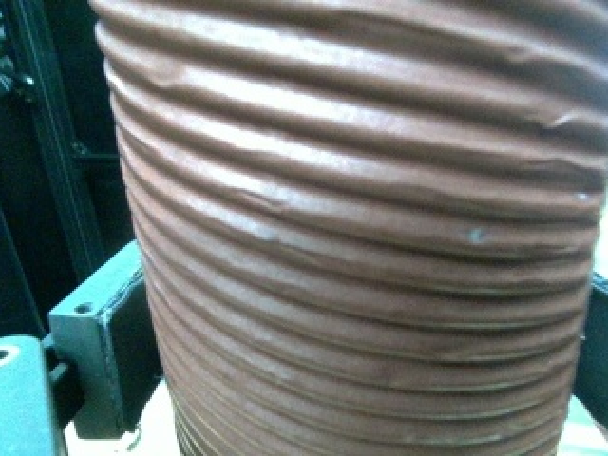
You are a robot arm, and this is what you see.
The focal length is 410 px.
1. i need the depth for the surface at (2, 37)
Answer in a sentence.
It's 1074 millimeters away.
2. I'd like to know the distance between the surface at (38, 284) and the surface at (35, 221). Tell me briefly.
Estimated: 192 millimeters.
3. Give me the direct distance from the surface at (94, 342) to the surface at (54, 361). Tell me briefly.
roughly 8 millimeters
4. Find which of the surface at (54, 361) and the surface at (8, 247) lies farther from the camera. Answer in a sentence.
I think the surface at (8, 247).
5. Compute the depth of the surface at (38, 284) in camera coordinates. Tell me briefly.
Close to 1273 millimeters.
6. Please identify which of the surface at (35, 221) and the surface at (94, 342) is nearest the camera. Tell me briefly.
Going with the surface at (94, 342).
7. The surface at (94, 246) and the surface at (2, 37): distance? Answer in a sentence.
I'd say 616 millimeters.
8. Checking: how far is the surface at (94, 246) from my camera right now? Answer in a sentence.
The surface at (94, 246) sits about 1344 millimeters away.
